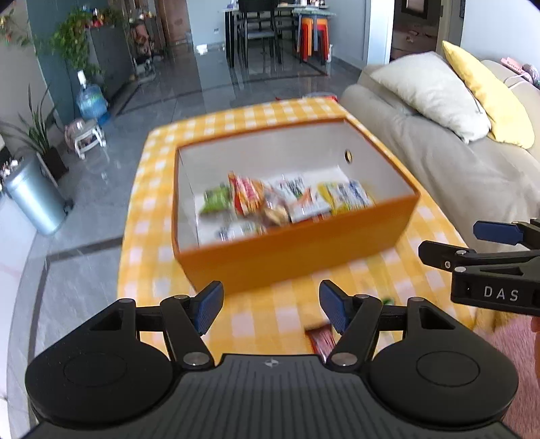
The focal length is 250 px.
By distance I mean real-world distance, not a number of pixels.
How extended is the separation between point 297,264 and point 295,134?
22.4 cm

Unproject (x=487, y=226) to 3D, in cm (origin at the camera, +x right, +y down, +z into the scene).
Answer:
(20.1, 0.1, 16.9)

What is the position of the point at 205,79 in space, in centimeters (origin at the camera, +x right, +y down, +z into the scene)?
(-67.9, -151.1, 223.0)

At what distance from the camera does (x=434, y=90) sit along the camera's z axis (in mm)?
569

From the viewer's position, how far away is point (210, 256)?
0.241m

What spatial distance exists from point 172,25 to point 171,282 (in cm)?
581.0

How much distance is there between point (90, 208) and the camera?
3.454ft

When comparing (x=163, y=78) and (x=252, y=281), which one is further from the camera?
(x=163, y=78)

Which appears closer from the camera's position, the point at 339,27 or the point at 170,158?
the point at 170,158

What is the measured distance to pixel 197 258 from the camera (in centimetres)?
23.7

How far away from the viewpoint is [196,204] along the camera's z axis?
0.427 metres

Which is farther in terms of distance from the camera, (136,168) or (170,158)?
(136,168)

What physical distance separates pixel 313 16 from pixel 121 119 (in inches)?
83.21

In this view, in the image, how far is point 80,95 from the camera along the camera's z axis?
4.964 ft

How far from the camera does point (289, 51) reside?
9.366ft

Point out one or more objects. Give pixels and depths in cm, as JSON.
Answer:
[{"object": "box", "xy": [294, 257], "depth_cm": 28.0}, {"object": "desk", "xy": [149, 203], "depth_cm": 44.2}]

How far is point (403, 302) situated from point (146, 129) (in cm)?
182.2

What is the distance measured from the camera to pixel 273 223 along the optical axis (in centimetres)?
34.7
